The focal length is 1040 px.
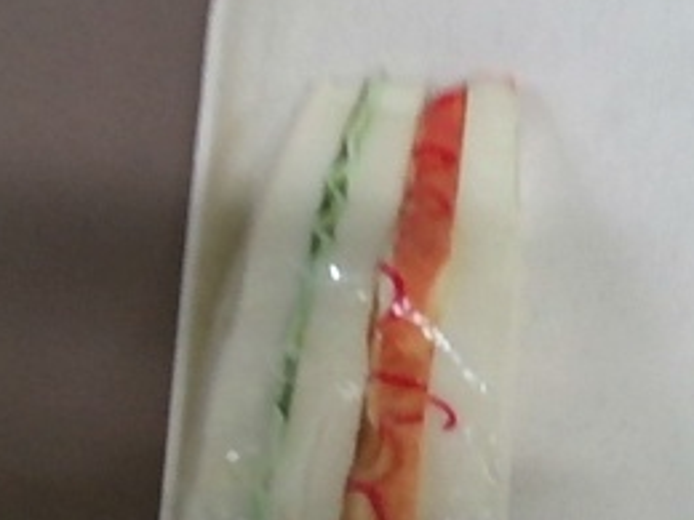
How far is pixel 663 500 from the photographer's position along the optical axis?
246mm

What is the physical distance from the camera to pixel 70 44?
256 millimetres

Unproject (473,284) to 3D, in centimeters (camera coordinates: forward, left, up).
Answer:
(20.3, -2.5, -0.5)

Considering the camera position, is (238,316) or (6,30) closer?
(238,316)

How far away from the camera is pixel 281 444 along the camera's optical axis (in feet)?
0.61

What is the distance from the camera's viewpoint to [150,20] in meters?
0.25

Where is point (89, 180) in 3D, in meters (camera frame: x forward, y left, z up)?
(0.260, 0.063, 0.020)

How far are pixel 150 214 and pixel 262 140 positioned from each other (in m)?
0.04

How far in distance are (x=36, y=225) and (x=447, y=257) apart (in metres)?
0.11

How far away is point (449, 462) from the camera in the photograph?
7.18 inches

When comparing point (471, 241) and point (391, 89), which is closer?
point (471, 241)

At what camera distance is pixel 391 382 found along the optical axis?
0.612 ft

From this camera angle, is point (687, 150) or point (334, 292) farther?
point (687, 150)

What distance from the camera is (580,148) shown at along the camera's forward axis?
23.7 centimetres

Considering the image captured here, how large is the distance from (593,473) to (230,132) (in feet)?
0.39

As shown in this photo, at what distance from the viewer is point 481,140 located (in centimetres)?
22.6

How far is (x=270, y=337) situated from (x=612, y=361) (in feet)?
0.29

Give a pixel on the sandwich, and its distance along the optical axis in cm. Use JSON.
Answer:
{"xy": [361, 465], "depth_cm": 18.1}
